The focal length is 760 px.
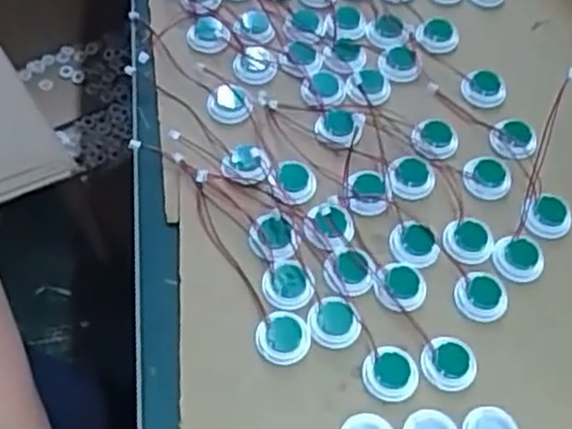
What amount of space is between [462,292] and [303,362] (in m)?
0.078

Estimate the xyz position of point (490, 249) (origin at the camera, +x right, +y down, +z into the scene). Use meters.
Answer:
(0.093, 0.016, 0.352)

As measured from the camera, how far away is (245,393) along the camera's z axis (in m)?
0.315

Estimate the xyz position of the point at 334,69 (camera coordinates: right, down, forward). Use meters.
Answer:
(0.026, -0.076, 0.398)

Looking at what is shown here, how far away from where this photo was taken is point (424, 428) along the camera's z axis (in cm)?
31.1

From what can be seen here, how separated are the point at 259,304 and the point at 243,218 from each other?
0.134ft

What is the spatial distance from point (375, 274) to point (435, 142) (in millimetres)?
81

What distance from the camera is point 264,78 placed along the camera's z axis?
1.288ft

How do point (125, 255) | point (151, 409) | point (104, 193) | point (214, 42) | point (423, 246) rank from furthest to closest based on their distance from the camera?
point (125, 255)
point (104, 193)
point (214, 42)
point (423, 246)
point (151, 409)

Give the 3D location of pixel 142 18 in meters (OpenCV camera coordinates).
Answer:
(-0.078, -0.106, 0.409)

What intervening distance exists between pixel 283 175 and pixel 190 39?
0.104 m

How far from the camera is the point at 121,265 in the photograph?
1.061 m

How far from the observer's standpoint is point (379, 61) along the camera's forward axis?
0.403 m

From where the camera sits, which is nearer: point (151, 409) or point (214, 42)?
point (151, 409)

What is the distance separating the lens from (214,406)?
0.311 meters

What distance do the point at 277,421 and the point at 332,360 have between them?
0.114ft

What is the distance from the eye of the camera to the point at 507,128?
0.384 m

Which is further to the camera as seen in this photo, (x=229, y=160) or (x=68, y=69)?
(x=68, y=69)

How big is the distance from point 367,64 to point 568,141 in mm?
110

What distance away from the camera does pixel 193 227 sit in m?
0.347

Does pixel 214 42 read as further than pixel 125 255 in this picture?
No

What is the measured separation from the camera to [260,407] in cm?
31.3

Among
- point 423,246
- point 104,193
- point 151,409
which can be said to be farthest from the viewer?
point 104,193
